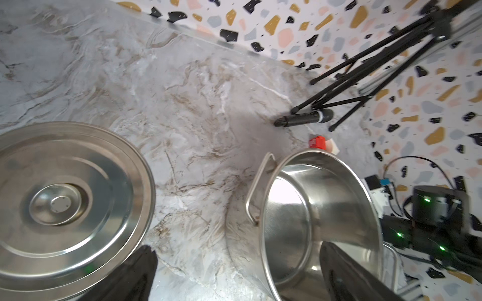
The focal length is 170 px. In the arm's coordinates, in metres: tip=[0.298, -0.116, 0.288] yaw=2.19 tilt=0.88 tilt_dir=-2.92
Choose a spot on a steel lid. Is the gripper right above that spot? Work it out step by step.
Steel lid: pixel (77, 192)
Where the gripper would land: (179, 226)
Gap right in the image ≈ -0.171 m
Gap up in the image ≈ 0.053 m
Image right, in the arm's axes = (cos(yaw), sin(yaw)) = (cos(2.19), sin(2.19)) = (-0.580, 0.814)
Image up, in the arm's axes = (-sin(yaw), cos(yaw)) = (-0.814, -0.580)
Move = gap right × image right + gap up × image up = -0.171 × (-0.580, 0.814) + 0.053 × (-0.814, -0.580) = (0.056, -0.170) m
Goal = tip + move = (0.298, -0.116) + (0.056, -0.170) = (0.354, -0.286) m
Length of the move = √(0.056² + (-0.170)²) = 0.179 m
Lined up (within 0.02 m)? 0.179 ≥ 0.02, so no
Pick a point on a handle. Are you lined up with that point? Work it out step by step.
Handle: pixel (253, 222)
Where the gripper would land: (179, 226)
Gap right in the image ≈ 0.077 m
Gap up in the image ≈ 0.010 m
Image right, in the arm's axes = (cos(yaw), sin(yaw)) = (cos(2.19), sin(2.19)) = (-0.580, 0.814)
Image up, in the arm's axes = (-sin(yaw), cos(yaw)) = (-0.814, -0.580)
Move = gap right × image right + gap up × image up = 0.077 × (-0.580, 0.814) + 0.010 × (-0.814, -0.580) = (-0.053, 0.057) m
Goal = tip + move = (0.298, -0.116) + (-0.053, 0.057) = (0.245, -0.059) m
Length of the move = √((-0.053)² + 0.057²) = 0.078 m
Lined up (within 0.02 m)? 0.078 ≥ 0.02, so no
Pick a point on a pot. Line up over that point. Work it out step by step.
Pot: pixel (307, 203)
Where the gripper would land: (179, 226)
Gap right in the image ≈ 0.324 m
Gap up in the image ≈ 0.048 m
Image right, in the arm's axes = (cos(yaw), sin(yaw)) = (cos(2.19), sin(2.19)) = (-0.580, 0.814)
Image up, in the arm's axes = (-sin(yaw), cos(yaw)) = (-0.814, -0.580)
Move = gap right × image right + gap up × image up = 0.324 × (-0.580, 0.814) + 0.048 × (-0.814, -0.580) = (-0.227, 0.236) m
Goal = tip + move = (0.298, -0.116) + (-0.227, 0.236) = (0.071, 0.120) m
Length of the move = √((-0.227)² + 0.236²) = 0.327 m
Lined up before the move (within 0.02 m)? 0.327 ≥ 0.02, so no
